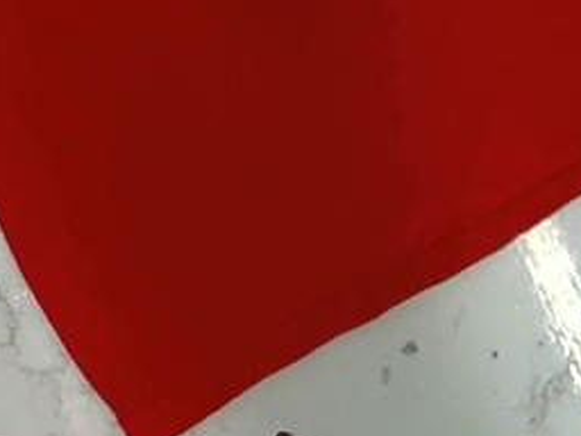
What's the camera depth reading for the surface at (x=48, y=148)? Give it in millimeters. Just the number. 280
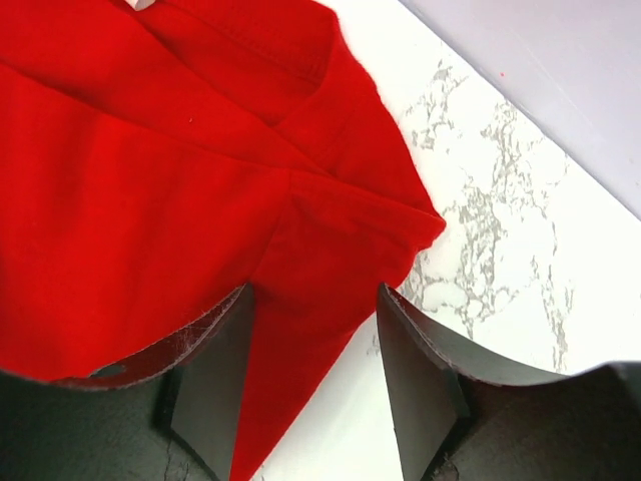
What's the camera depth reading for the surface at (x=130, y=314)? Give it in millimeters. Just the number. 139
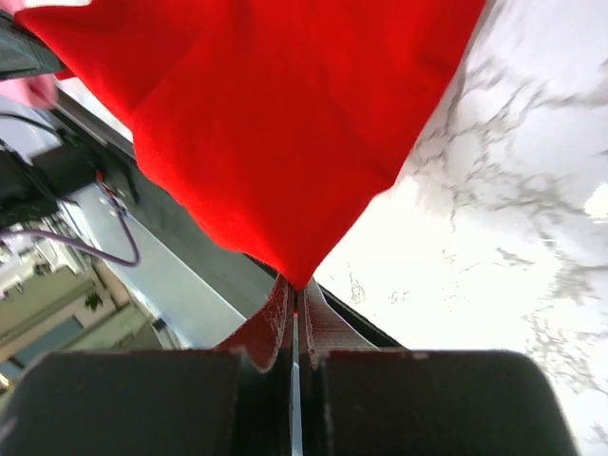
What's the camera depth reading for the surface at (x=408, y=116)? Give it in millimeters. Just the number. 139
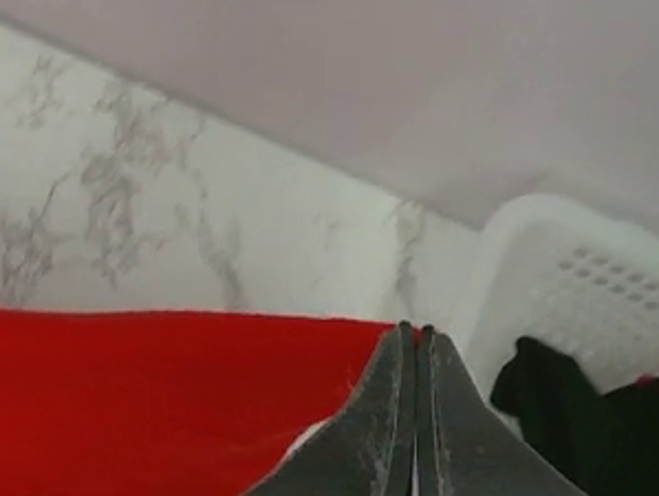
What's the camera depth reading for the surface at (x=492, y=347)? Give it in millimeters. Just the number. 448
